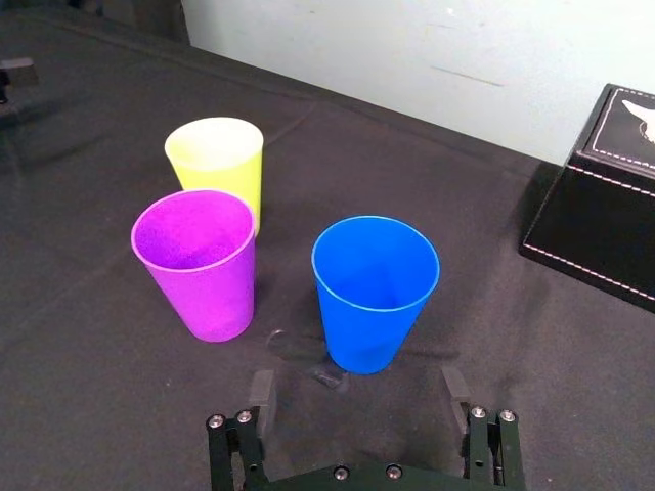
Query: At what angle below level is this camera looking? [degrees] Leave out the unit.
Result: 46
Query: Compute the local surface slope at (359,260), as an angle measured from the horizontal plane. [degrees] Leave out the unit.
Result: 84
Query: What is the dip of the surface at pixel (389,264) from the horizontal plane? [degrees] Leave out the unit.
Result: 85
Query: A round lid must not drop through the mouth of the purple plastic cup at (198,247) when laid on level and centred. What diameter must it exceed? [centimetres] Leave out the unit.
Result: 6
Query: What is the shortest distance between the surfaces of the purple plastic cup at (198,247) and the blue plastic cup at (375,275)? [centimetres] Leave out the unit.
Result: 3
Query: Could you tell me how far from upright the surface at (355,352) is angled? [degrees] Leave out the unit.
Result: 8
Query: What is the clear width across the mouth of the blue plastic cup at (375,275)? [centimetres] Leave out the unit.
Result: 6
